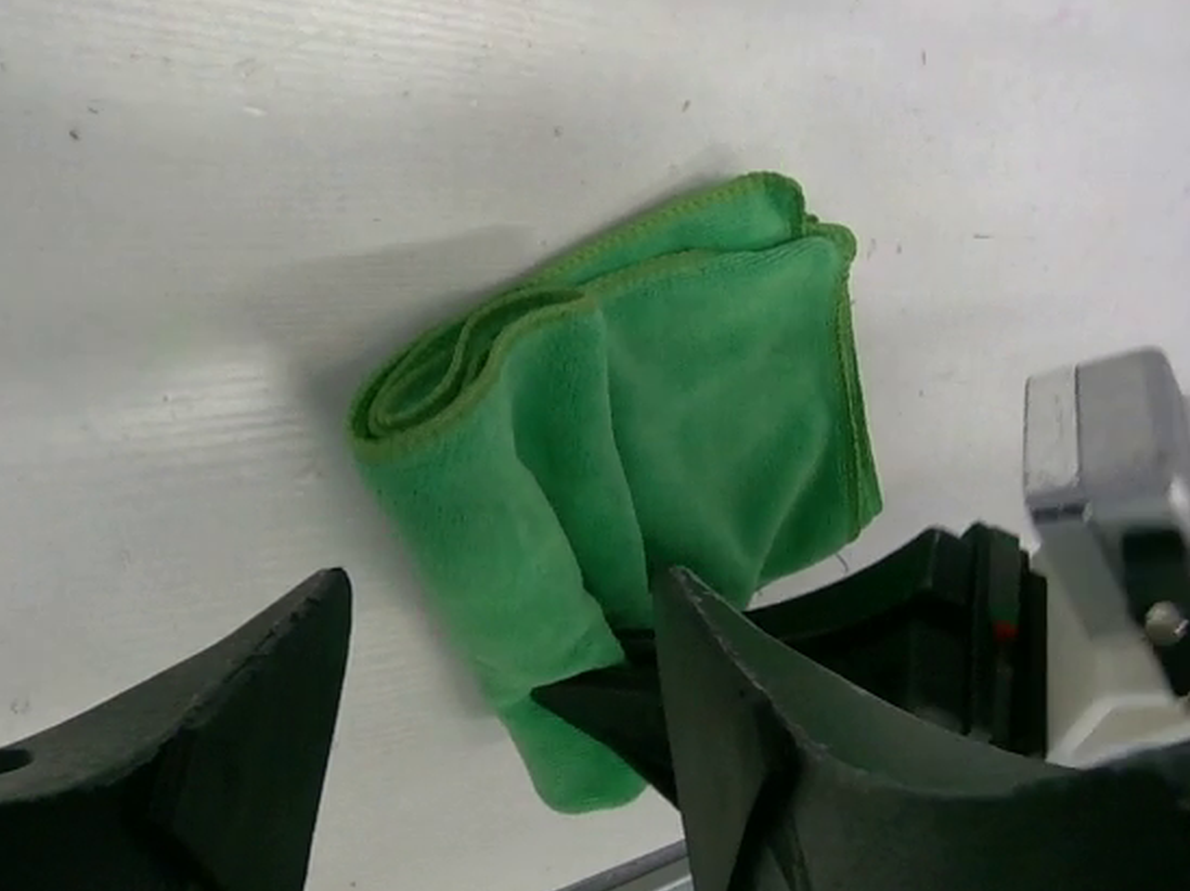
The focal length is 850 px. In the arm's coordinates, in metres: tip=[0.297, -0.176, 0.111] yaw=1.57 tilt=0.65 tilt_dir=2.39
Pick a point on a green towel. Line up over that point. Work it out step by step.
Green towel: pixel (679, 397)
Spot straight below the gripper: (396, 454)
Gap right in the image ≈ 0.104 m
Gap up in the image ≈ -0.012 m (measured parallel to the ground, though from here the point appears above the landing spot)
Image right, in the arm's axes = (cos(yaw), sin(yaw)) = (cos(1.57), sin(1.57)) = (0.001, 1.000)
Image up, in the arm's axes = (-sin(yaw), cos(yaw)) = (-1.000, 0.001)
Move = gap right × image right + gap up × image up = 0.104 × (0.001, 1.000) + (-0.012) × (-1.000, 0.001) = (0.012, 0.104) m
Goal = tip + move = (0.297, -0.176) + (0.012, 0.104) = (0.309, -0.072) m
Distance to move = √(0.012² + 0.104²) = 0.105 m
Already lined up (within 0.02 m)? 0.105 ≥ 0.02, so no
